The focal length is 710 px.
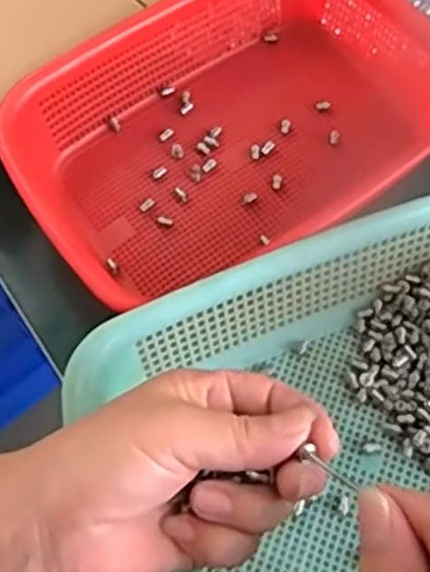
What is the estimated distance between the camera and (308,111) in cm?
51.0

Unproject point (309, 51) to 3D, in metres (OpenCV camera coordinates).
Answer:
(0.073, -0.183, 0.533)

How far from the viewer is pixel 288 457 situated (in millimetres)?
294

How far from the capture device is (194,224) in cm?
48.3

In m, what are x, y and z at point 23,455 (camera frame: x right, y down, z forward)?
(-0.077, 0.067, 0.297)

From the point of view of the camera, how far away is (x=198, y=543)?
295 millimetres

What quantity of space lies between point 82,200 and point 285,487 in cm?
28.6

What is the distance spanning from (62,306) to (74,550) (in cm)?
23.0

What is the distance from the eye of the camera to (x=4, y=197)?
1.676 feet

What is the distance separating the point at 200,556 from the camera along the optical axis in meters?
0.294

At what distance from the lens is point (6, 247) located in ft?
1.685

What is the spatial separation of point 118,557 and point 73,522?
0.025m

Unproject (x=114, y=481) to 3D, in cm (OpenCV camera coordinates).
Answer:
(-3.8, 7.3, 28.0)

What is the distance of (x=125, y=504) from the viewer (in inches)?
11.13

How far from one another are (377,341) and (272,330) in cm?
6.4

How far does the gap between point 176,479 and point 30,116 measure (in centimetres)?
28.5

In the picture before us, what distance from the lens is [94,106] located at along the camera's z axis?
50.6 cm

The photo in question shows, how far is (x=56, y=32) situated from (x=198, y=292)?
0.767 feet
